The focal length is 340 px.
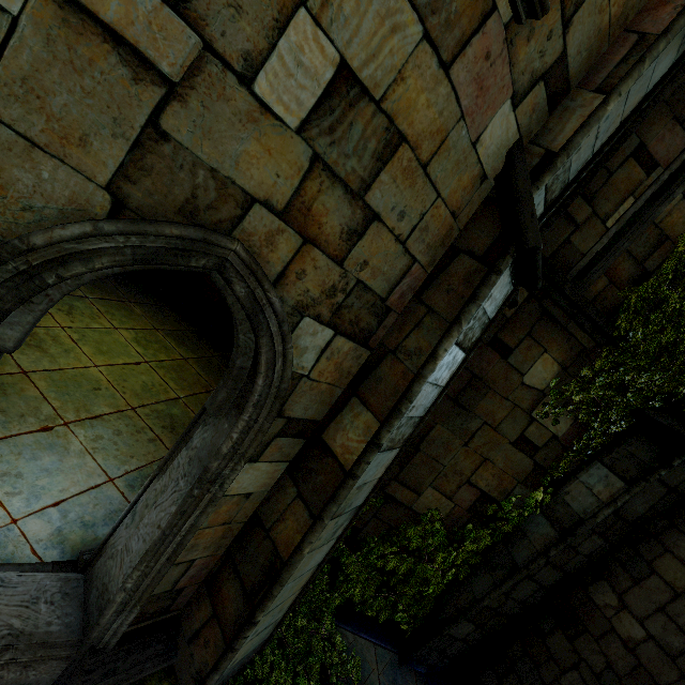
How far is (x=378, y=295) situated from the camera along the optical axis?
9.26 feet

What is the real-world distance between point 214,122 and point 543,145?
256cm

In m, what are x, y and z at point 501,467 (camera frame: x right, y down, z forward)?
(2.45, 1.92, 5.28)

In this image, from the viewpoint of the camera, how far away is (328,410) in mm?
3305

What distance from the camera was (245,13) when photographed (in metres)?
1.59

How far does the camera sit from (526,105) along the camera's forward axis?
8.52 ft

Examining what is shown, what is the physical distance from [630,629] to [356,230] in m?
5.90

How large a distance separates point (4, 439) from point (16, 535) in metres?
1.33

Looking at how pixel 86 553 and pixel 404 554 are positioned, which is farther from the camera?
pixel 404 554

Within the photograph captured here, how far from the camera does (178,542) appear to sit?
2.93 meters

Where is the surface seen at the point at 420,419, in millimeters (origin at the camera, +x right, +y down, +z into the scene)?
(793, 782, 3502)

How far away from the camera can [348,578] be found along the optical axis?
5.11m

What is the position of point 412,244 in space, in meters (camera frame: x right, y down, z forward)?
(0.56, -0.78, 2.73)

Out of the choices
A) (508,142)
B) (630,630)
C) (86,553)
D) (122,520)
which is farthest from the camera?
(630,630)

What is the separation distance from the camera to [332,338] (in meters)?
2.78

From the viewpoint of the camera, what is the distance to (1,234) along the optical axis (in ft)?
5.32

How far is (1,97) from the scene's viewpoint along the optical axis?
1472 mm

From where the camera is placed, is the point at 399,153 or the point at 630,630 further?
the point at 630,630

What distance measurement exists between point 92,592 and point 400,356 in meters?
3.69

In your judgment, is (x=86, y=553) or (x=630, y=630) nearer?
(x=86, y=553)

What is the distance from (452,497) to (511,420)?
1.49 metres

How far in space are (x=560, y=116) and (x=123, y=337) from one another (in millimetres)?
8302

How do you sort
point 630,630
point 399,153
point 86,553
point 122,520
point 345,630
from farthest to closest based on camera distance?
point 345,630 > point 630,630 > point 86,553 > point 122,520 > point 399,153
